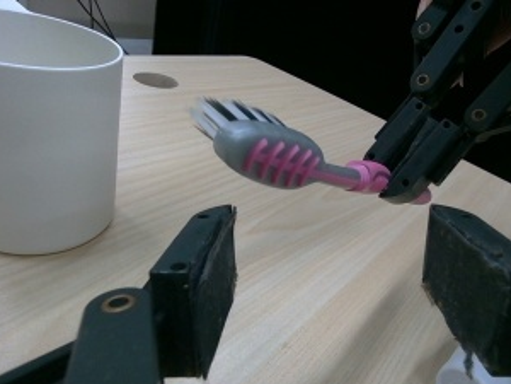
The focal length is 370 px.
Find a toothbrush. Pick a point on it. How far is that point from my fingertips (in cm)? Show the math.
Where the fingertips would meet: at (332, 229), depth: about 11.4 cm
Toothbrush: at (264, 149), depth: about 7.6 cm
Forward = object depth - fingertip depth = 7.6 - 11.4 = -3.8 cm
Right of the fingertips: about -1.7 cm
Down from the fingertips: about -1.9 cm
Straight-line distance = sqrt(forward^2 + right^2 + down^2) = sqrt((-3.8)^2 + (-1.7)^2 + (-1.9)^2) = 4.6 cm
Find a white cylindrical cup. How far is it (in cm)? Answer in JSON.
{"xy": [26, 156], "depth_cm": 14.9}
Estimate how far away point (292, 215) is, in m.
0.273
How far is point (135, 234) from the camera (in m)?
0.214
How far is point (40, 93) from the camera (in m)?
0.136
